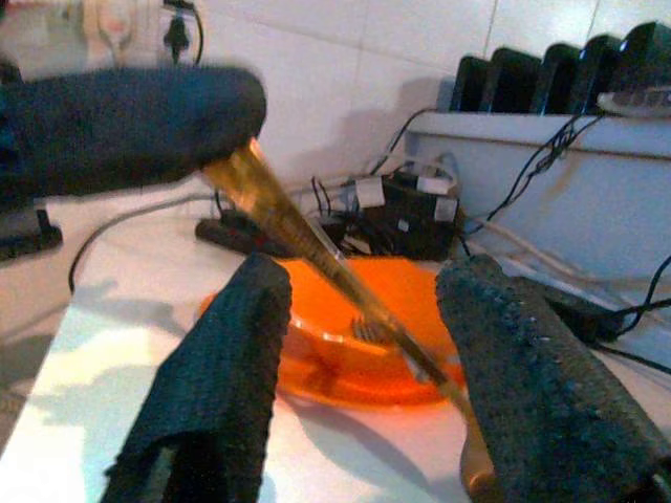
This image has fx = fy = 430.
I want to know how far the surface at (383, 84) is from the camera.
Roughly 76.9 centimeters.
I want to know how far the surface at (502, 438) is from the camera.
Roughly 6.9 centimeters.
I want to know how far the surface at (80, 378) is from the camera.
Roughly 23.9 centimeters.
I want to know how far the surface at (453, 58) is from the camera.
Roughly 80.1 centimeters.
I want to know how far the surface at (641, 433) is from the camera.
Roughly 5.5 centimeters.
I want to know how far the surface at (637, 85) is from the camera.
Roughly 48.2 centimeters.
